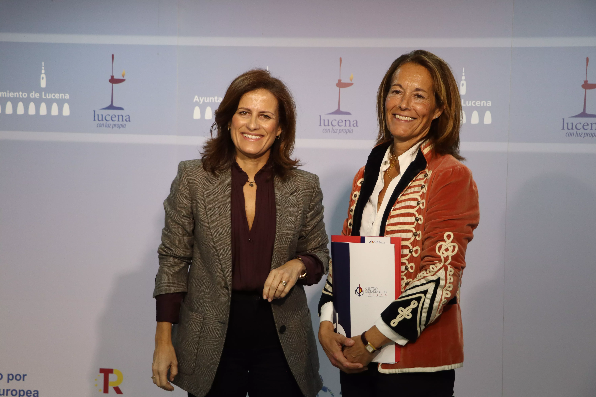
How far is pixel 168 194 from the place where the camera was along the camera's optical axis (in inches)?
129

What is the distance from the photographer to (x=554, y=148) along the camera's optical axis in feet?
10.1

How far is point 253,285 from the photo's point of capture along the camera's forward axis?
1641 millimetres

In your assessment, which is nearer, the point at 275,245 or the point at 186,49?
the point at 275,245

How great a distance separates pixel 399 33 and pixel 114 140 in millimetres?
2082

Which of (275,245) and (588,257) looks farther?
(588,257)

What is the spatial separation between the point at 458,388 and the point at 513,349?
46 centimetres

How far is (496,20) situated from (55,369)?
3.83 metres

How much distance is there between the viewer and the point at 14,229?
3.25 meters

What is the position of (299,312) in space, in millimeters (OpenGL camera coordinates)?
(6, -433, -1770)

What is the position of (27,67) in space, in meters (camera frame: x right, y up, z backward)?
(-1.90, 0.92, -3.26)

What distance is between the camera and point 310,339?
1804 millimetres

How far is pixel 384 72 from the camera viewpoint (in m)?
3.14

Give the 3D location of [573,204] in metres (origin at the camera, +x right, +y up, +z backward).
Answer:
(1.81, -0.04, -3.06)

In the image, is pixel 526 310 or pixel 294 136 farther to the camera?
pixel 526 310

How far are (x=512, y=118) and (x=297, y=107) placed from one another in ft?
4.68

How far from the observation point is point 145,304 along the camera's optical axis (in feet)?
10.5

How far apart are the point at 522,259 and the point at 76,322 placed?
10.1ft

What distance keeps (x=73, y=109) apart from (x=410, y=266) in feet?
9.11

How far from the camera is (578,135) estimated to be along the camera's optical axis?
3064 millimetres

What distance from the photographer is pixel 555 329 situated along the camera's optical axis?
308cm
